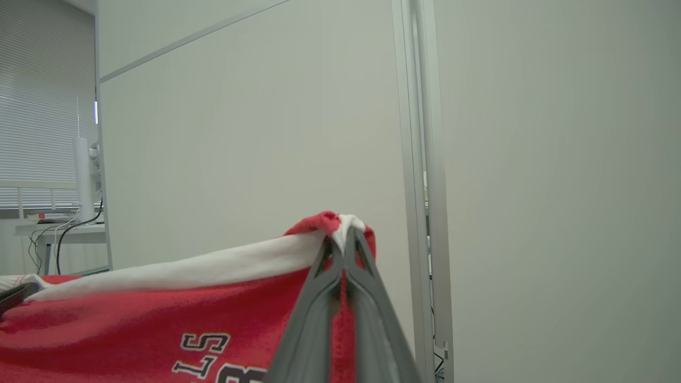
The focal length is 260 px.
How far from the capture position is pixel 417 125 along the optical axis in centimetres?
44.7
